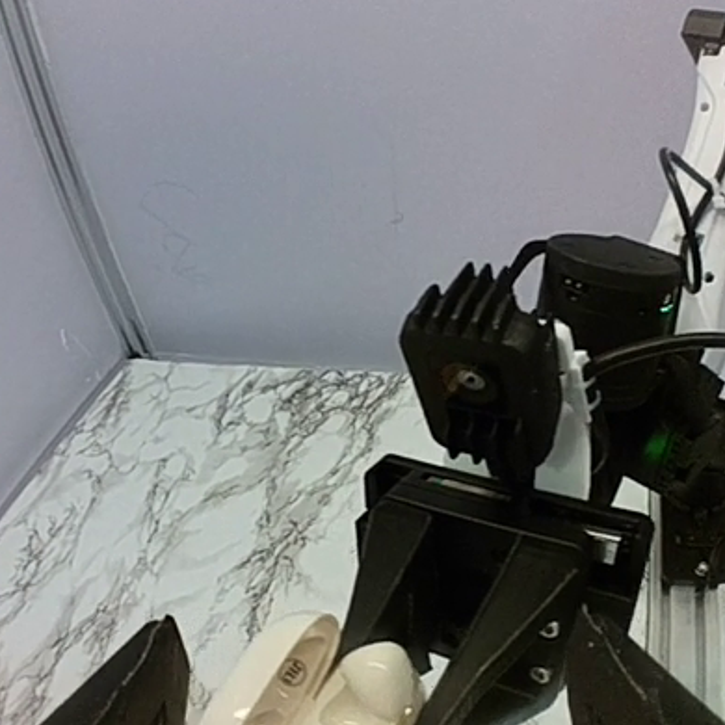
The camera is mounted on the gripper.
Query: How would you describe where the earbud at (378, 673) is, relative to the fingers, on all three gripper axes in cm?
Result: Right: 0.1 centimeters; down: 3.6 centimeters; forward: 2.1 centimeters
